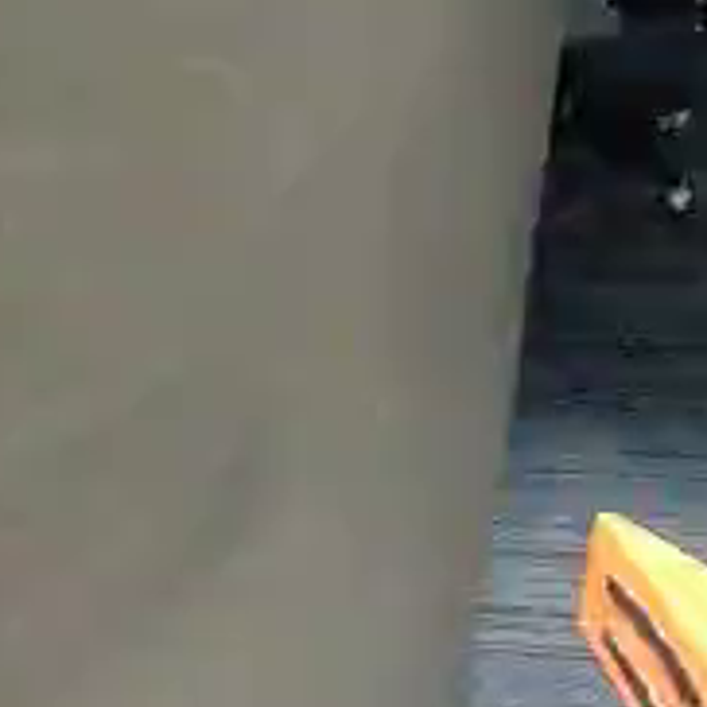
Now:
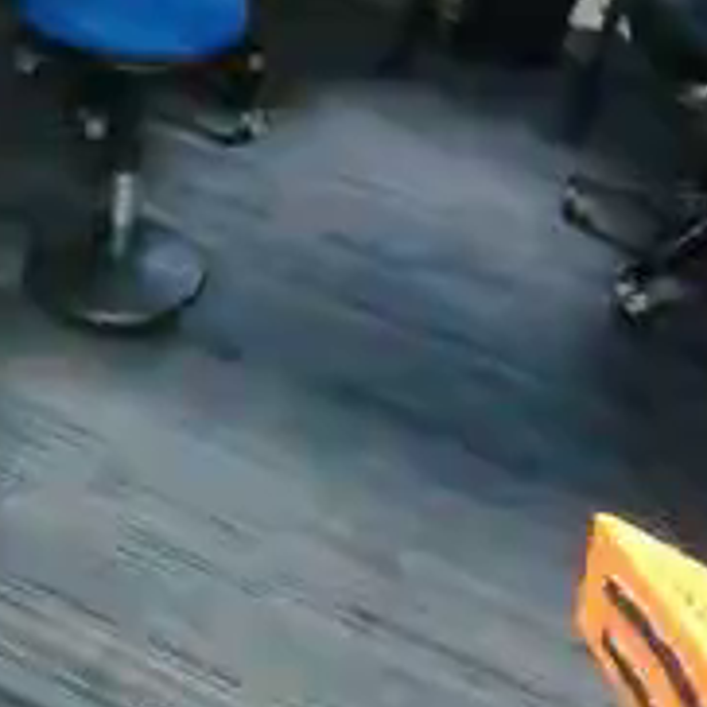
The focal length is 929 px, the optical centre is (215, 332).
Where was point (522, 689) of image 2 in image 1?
[516, 614]
